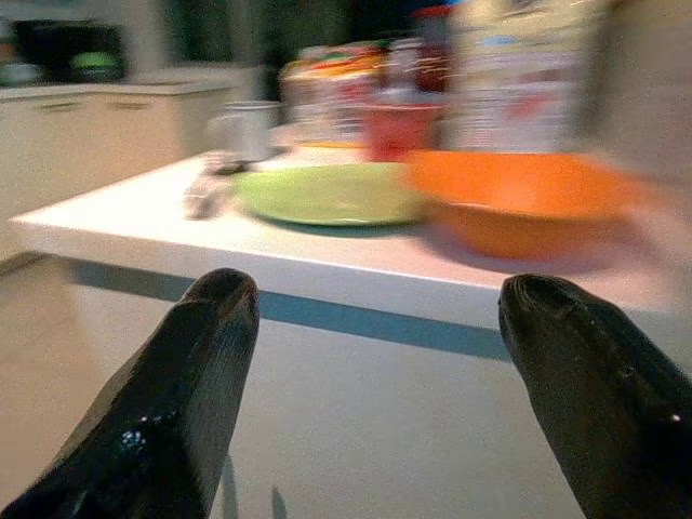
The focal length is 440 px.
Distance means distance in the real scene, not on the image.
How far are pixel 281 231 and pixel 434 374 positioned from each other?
168 millimetres

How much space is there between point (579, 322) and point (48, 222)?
17.67 inches

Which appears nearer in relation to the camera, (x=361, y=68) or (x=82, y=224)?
(x=82, y=224)

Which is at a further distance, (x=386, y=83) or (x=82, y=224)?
(x=386, y=83)

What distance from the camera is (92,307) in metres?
0.435

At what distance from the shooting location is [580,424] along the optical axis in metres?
0.073

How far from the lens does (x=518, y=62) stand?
0.513 m

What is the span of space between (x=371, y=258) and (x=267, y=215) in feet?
0.383

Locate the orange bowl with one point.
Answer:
(519, 199)

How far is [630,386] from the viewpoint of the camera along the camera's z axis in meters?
0.061

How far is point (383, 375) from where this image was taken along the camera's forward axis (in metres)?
0.345

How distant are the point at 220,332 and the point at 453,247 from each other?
0.286m

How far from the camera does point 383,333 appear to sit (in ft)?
1.071

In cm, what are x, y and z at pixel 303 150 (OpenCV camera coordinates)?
(-7.0, -16.8, 71.7)

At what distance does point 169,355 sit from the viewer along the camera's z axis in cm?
6.5

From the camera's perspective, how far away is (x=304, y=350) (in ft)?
1.187

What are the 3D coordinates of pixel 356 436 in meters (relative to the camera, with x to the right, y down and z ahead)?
(0.009, 0.162, 0.386)
